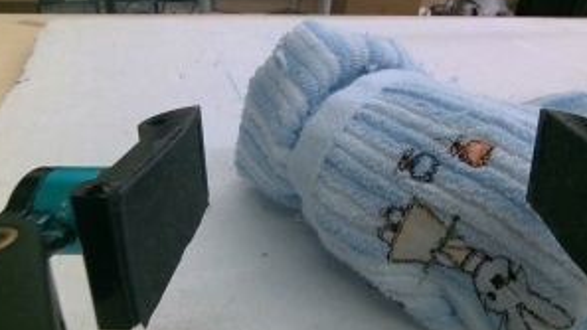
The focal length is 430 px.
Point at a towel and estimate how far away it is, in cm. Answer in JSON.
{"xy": [386, 153], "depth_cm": 13.8}
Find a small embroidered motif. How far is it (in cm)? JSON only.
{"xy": [425, 244], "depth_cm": 13.1}
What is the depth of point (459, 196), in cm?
12.4
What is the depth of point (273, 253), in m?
0.168
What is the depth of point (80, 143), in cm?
21.6
